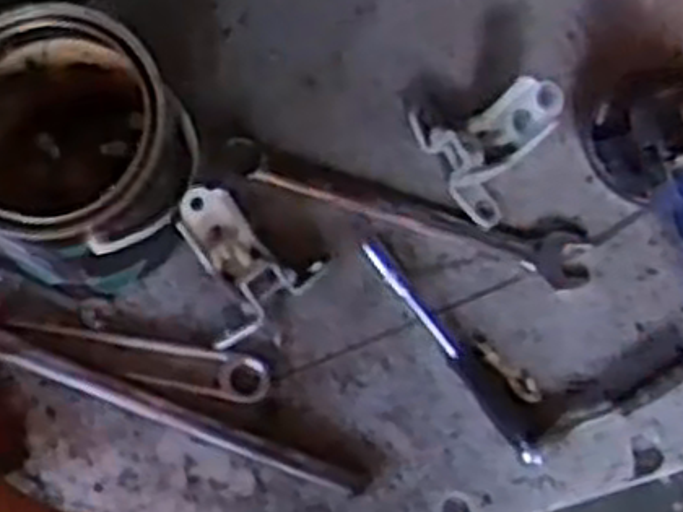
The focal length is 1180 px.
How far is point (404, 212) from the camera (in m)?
0.899
